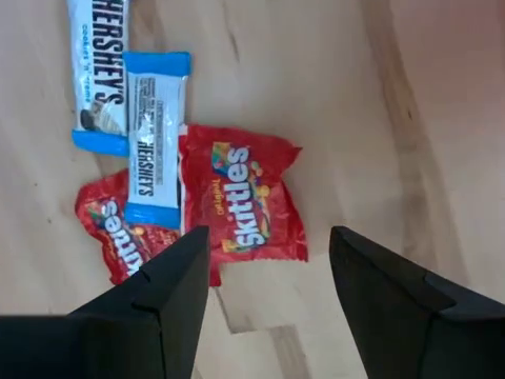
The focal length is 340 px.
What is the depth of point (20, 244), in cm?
22.8
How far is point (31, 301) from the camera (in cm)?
24.1
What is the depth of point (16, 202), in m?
0.220
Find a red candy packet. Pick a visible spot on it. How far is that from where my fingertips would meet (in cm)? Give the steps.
Where the fingertips would meet: at (279, 245), depth ≈ 10.9 cm
Red candy packet: at (235, 162), depth ≈ 17.3 cm
Ahead = object depth - fingertip depth = 17.3 - 10.9 = 6.4 cm
Right of the fingertips ≈ -1.6 cm
Down from the fingertips ≈ -3.1 cm
Distance = sqrt(ahead^2 + right^2 + down^2) = sqrt(6.4^2 + (-1.6)^2 + (-3.1)^2) = 7.3 cm
